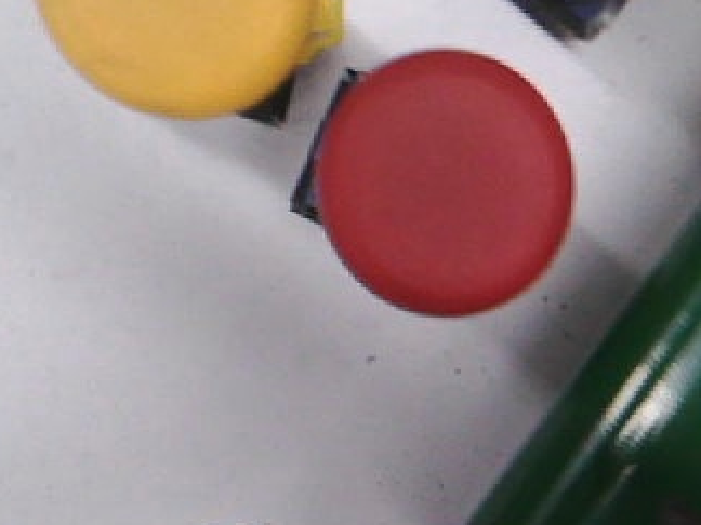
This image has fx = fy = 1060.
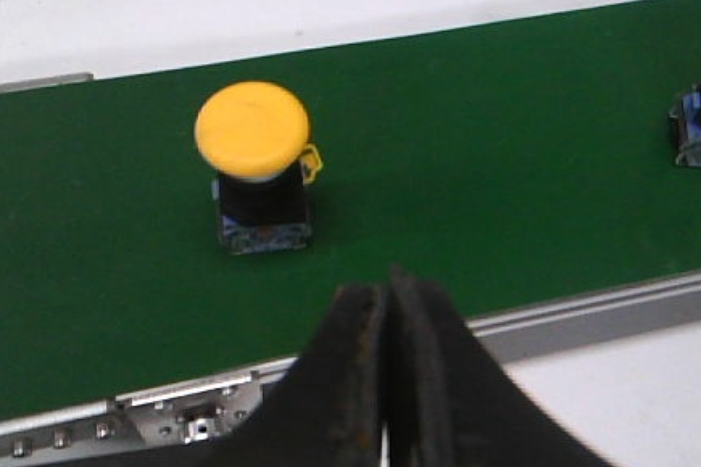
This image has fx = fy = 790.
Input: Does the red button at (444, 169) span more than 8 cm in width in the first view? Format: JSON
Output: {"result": false}
